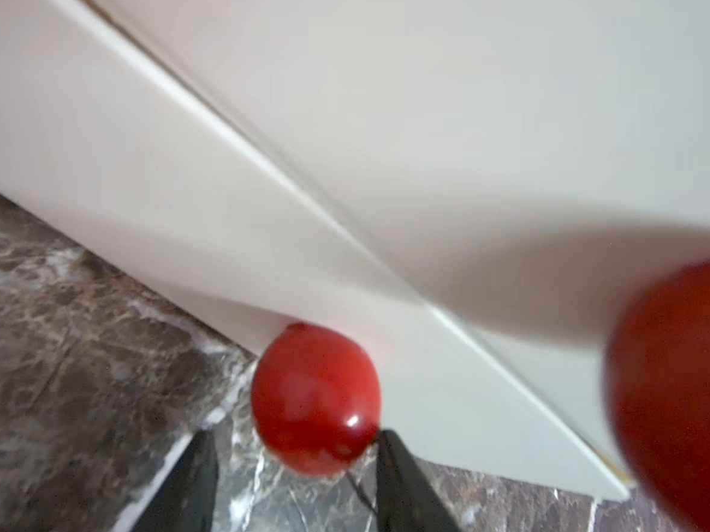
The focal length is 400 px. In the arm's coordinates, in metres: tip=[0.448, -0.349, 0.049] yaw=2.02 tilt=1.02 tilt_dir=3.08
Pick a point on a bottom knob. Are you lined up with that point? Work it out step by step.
Bottom knob: pixel (316, 400)
Going straight down, the gripper lands at: (295, 451)
Offset right in the image ≈ -0.005 m, after correcting for the viewing angle (in raw pixels, the point is right of the landing spot)
Offset up in the image ≈ 0.011 m
Image right, in the arm's axes = (cos(yaw), sin(yaw)) = (cos(2.02), sin(2.02)) = (-0.434, 0.901)
Image up, in the arm's axes = (-sin(yaw), cos(yaw)) = (-0.901, -0.434)
Move = offset right * image right + offset up * image up = -0.005 * (-0.434, 0.901) + 0.011 * (-0.901, -0.434) = (-0.008, -0.009) m
Goal = tip + move = (0.448, -0.349) + (-0.008, -0.009) = (0.440, -0.358) m
Distance to move = sqrt((-0.008)^2 + (-0.009)^2) = 0.012 m
Lined up (within 0.02 m)? 0.012 < 0.02, so yes
